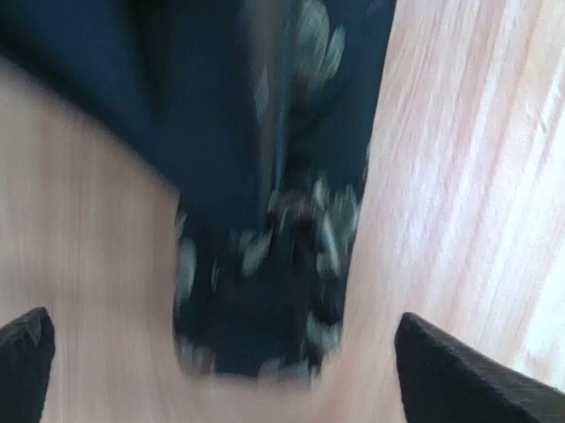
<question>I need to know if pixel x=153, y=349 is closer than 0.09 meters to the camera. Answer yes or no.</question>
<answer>no</answer>
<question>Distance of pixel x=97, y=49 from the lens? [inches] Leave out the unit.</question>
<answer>5</answer>
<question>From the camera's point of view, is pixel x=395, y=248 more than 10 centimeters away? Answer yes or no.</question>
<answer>yes</answer>
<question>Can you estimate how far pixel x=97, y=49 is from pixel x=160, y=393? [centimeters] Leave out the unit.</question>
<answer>12</answer>
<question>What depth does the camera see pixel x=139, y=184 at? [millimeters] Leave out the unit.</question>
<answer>177</answer>
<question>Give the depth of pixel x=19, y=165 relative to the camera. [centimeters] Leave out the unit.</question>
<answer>17</answer>
